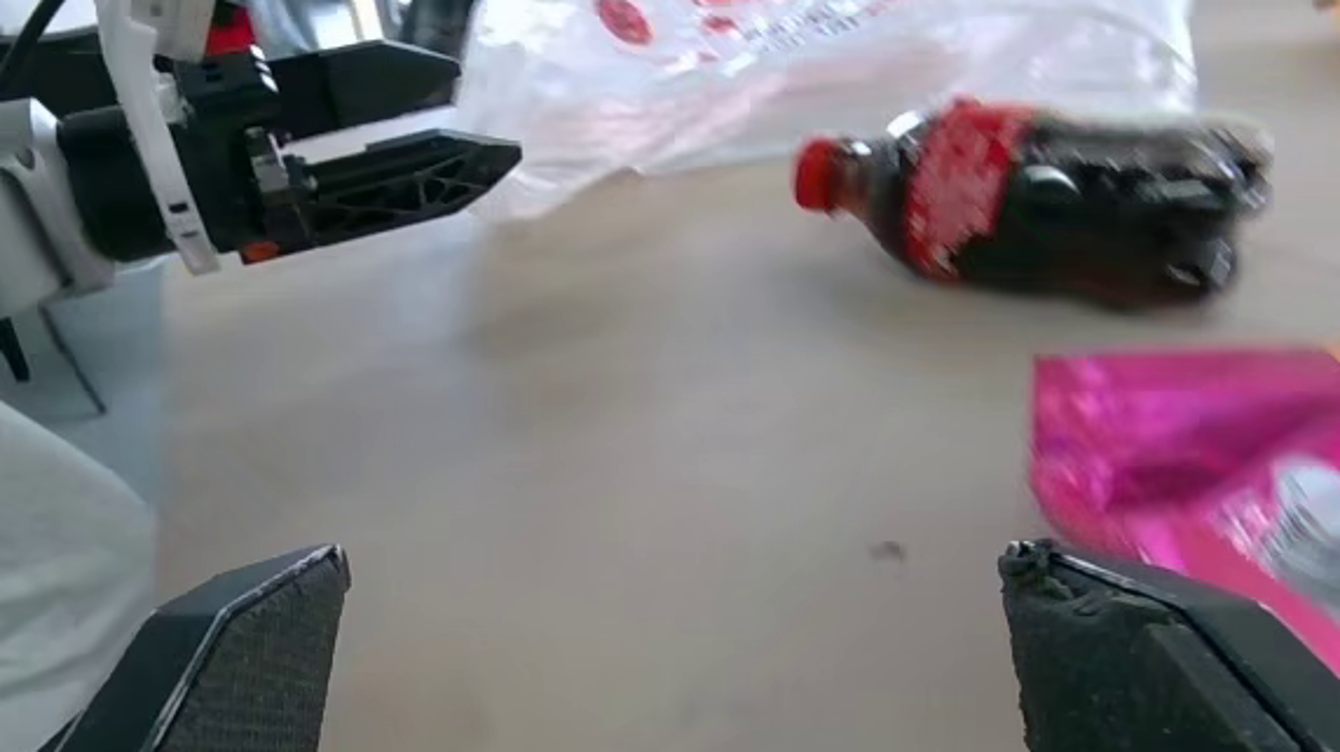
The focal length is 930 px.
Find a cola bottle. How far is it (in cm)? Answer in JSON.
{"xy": [1118, 212], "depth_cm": 28.8}
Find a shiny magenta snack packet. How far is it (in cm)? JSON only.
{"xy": [1191, 462], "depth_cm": 19.1}
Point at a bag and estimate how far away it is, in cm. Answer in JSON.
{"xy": [650, 57], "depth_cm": 46.3}
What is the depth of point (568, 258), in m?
0.409
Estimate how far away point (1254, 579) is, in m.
0.165
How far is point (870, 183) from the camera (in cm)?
33.8
